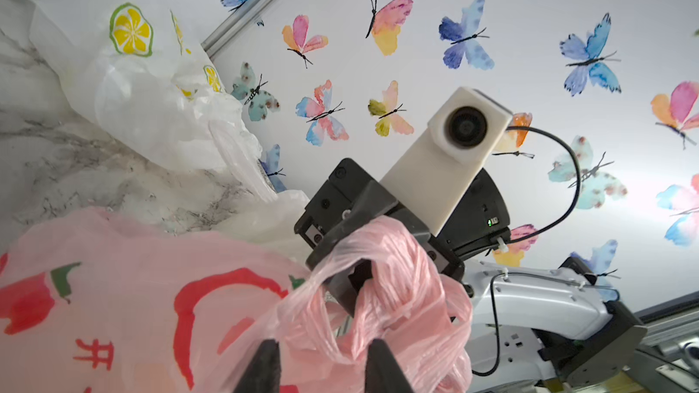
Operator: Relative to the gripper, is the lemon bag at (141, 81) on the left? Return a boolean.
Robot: true
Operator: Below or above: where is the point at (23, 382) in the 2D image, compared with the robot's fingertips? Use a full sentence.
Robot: In the 2D image, the point at (23, 382) is below the robot's fingertips.
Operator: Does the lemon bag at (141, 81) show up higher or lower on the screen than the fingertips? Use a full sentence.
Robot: In the picture, the lemon bag at (141, 81) appears higher than the fingertips.
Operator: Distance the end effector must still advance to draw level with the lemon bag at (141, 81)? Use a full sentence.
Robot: The forward distance from the fingertips along the gripper's axis to the lemon bag at (141, 81) is 32.0 cm.
